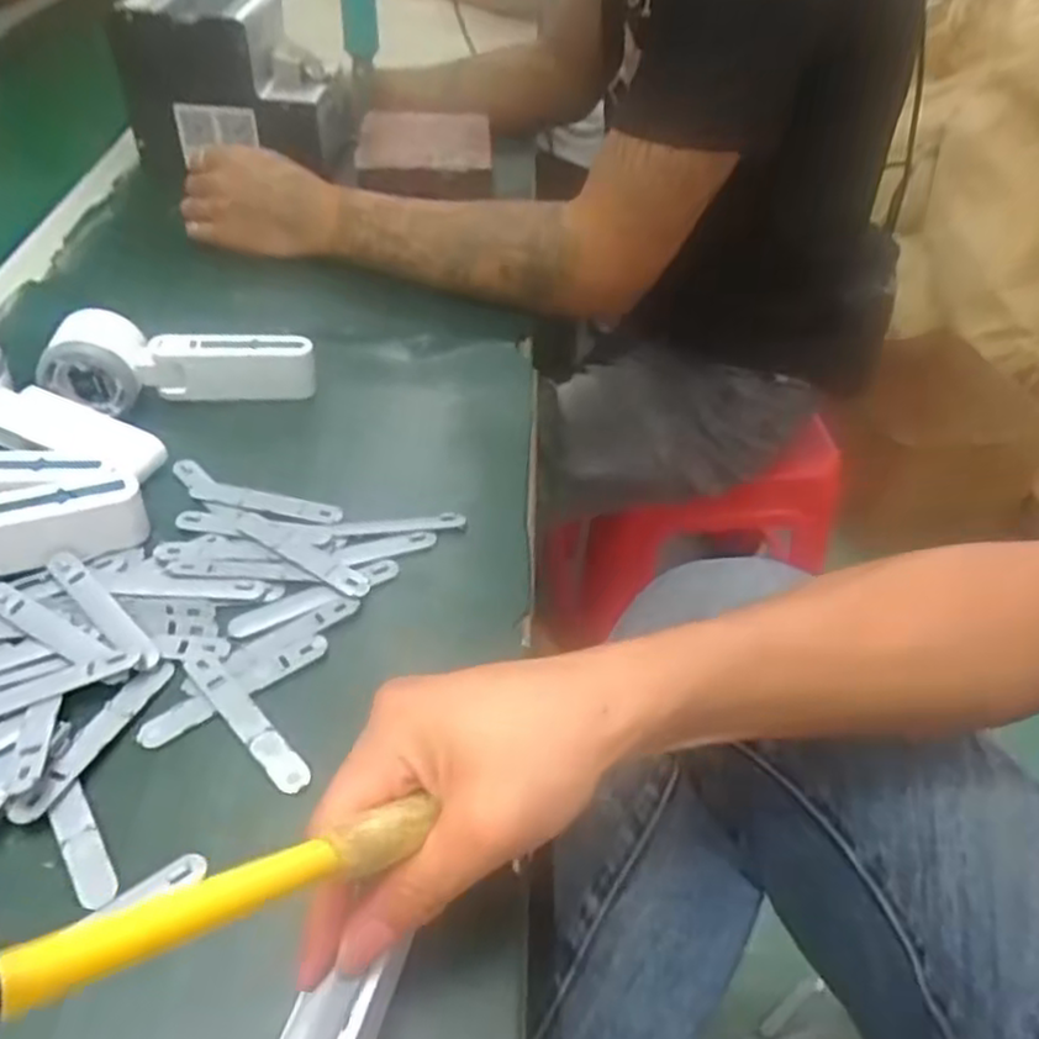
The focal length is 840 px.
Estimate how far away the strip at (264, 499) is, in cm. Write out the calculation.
Edges: (171, 469), (339, 522)
True size ≈ 10.6 cm
Apparent size = sqrt((339 - 171)^2 + (522 - 469)^2) = 176 px
Distance = focal length * true size / apparent size = 840 * 10.6 / 176 = 50.6 cm
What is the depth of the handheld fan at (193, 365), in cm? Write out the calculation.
Edges: (42, 351), (316, 389)
True size ≈ 18.6 cm
Apparent size = sqrt((316 - 42)^2 + (389 - 351)^2) = 277 px
Distance = focal length * true size / apparent size = 840 * 18.6 / 277 = 56.4 cm
